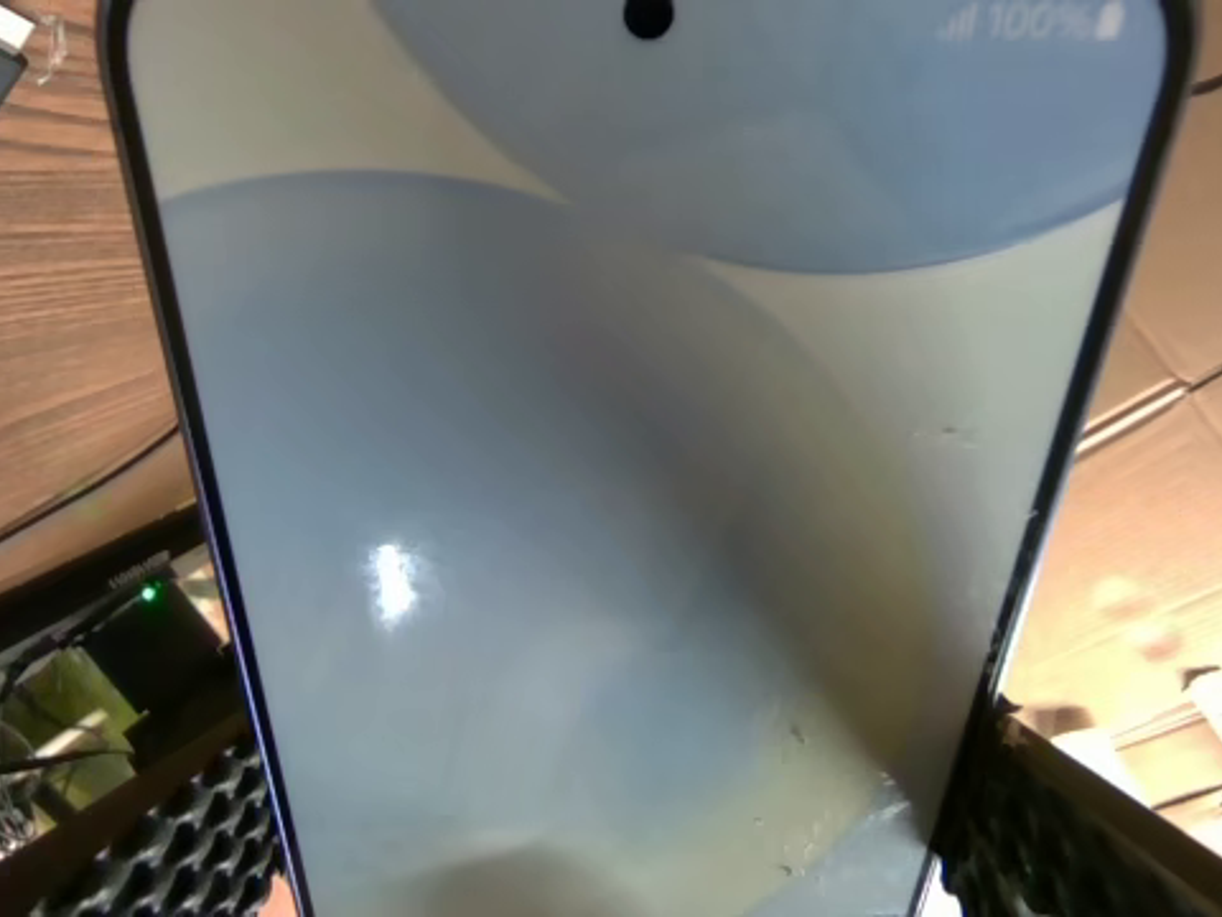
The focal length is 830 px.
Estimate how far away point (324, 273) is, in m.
0.065
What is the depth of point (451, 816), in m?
0.089
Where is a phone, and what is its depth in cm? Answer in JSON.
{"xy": [640, 276], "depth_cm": 6.4}
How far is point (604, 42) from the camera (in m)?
0.057
